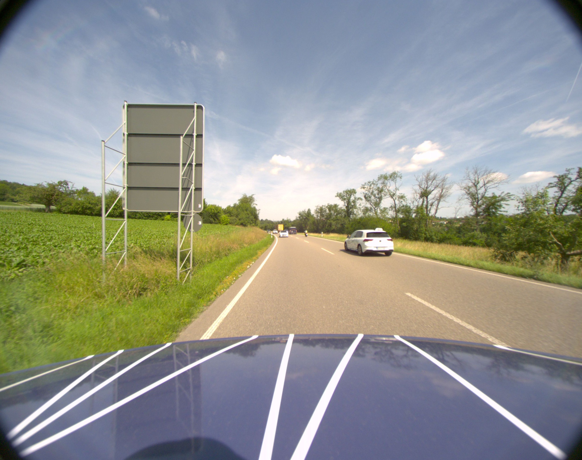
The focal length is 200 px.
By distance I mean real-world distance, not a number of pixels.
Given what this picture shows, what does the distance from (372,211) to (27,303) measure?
2921 inches

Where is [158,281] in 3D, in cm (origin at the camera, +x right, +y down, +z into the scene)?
(-365, 135, 558)

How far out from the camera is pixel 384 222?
6585cm

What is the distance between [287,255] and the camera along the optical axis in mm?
13598

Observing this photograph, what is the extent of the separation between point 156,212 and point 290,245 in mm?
15847

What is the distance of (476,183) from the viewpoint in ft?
138

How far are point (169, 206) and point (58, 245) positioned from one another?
980 cm

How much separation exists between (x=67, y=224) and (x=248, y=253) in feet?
90.9

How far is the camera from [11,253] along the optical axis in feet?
25.6

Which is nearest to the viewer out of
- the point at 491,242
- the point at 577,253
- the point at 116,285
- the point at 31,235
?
the point at 116,285

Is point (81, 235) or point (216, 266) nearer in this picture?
point (216, 266)

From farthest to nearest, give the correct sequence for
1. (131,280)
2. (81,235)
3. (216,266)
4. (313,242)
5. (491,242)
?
(491,242) → (313,242) → (81,235) → (216,266) → (131,280)

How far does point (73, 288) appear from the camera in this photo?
4390 millimetres

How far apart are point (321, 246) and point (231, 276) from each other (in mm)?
12040

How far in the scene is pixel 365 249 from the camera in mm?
10408

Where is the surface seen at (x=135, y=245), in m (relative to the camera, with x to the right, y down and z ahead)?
(-9.03, 0.74, 11.80)

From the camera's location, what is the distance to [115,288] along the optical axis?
14.2ft

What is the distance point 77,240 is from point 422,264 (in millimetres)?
19647

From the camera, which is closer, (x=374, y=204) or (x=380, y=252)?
(x=380, y=252)

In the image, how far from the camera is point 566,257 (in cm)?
958

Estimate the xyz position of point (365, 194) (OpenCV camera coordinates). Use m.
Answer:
(25.99, -13.28, 72.76)

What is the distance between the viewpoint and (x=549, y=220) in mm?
9039

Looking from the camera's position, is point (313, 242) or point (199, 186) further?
point (313, 242)
